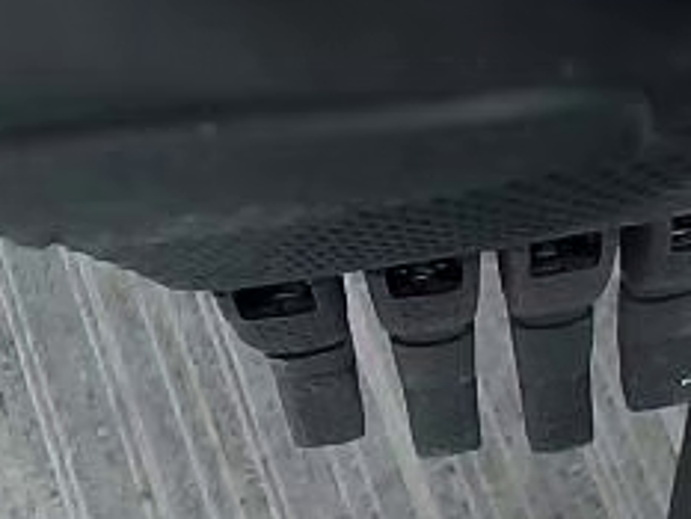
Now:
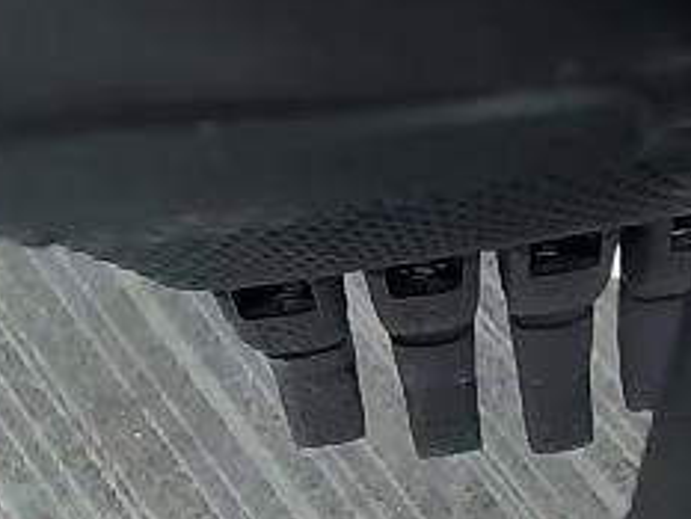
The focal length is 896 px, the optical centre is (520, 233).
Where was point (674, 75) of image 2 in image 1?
on the gripper
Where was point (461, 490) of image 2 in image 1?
hidden
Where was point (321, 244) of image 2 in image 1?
on the gripper
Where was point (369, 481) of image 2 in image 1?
hidden
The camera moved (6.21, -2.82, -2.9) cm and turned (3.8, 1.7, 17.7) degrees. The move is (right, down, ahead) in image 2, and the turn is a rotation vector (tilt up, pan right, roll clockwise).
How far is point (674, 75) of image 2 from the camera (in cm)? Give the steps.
Same point in image 1: it moves with the camera, so can't triangulate
Depth ≈ 6.1 cm
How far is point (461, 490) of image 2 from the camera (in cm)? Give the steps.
Same point in image 1: hidden, so can't triangulate
Depth ≈ 51.9 cm
